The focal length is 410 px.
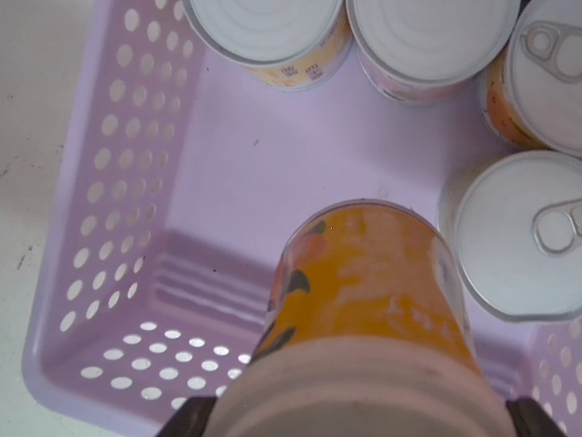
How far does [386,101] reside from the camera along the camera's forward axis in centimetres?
23.0

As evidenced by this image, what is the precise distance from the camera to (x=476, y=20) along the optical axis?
0.522ft

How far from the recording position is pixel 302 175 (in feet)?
0.82

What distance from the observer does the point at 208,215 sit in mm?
267

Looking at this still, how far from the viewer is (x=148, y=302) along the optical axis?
27.9cm

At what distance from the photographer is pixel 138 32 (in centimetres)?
20.0

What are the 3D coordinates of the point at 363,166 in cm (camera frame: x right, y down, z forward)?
(4.4, -2.9, 23.9)

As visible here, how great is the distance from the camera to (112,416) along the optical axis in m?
0.20

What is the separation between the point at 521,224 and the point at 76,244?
200 mm

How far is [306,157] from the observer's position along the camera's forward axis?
9.72 inches

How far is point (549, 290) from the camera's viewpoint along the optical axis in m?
0.17

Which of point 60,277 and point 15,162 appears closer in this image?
point 60,277

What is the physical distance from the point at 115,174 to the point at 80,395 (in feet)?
0.31

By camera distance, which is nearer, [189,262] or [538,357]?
[538,357]

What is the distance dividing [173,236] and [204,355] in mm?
72

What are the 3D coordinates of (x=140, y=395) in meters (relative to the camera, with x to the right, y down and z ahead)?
(-0.066, 0.075, 0.209)

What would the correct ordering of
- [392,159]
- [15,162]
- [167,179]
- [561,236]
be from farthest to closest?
[15,162], [167,179], [392,159], [561,236]

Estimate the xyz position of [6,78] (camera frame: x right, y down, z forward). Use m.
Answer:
(-0.172, -0.083, 0.288)

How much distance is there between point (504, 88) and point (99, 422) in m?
0.23

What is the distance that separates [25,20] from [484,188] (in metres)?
0.29

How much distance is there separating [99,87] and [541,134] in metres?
0.19

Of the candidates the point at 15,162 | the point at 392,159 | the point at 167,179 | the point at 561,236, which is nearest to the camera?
the point at 561,236

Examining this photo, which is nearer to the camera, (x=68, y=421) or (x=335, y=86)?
(x=335, y=86)
